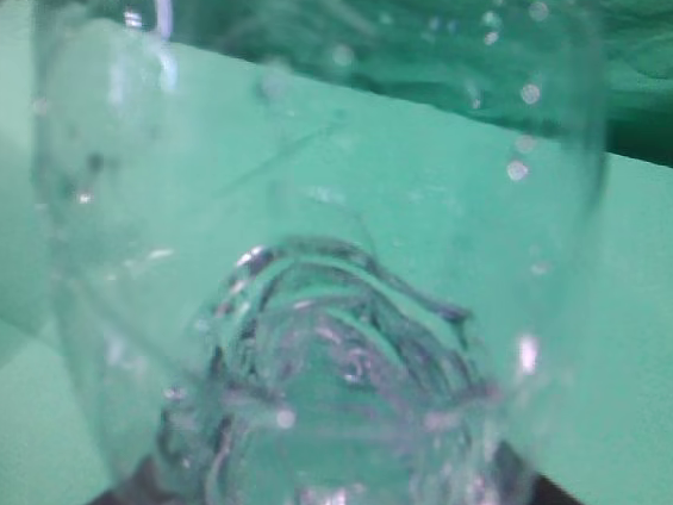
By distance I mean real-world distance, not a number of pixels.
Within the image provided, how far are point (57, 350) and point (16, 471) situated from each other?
0.062 metres

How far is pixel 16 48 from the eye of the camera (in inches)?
23.44

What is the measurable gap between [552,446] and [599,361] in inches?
2.19

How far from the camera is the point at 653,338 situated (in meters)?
0.274

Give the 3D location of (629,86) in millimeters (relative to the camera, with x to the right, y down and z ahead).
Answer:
(211, -120, 422)

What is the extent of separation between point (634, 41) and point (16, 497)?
0.445m

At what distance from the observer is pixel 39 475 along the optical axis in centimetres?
21.7

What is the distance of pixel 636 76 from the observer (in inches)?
16.44

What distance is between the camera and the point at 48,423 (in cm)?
23.5

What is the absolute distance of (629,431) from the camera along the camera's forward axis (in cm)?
23.2

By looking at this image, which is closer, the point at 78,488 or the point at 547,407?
the point at 78,488

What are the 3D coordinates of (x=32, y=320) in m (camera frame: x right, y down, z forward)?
(-0.146, 0.033, 0.284)

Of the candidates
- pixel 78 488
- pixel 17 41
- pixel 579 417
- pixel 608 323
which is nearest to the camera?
pixel 78 488

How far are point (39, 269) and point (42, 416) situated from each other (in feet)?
0.353

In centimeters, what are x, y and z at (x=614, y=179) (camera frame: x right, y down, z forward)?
(18.8, -5.0, 39.7)

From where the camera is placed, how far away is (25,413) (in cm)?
23.9

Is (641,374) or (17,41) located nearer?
(641,374)

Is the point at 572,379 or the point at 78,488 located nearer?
the point at 78,488

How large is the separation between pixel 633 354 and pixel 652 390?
21mm

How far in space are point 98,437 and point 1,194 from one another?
0.222 meters

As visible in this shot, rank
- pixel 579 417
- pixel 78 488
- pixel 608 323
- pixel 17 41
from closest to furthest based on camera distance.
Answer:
pixel 78 488 < pixel 579 417 < pixel 608 323 < pixel 17 41

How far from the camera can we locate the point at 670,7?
15.31 inches

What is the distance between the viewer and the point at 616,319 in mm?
285
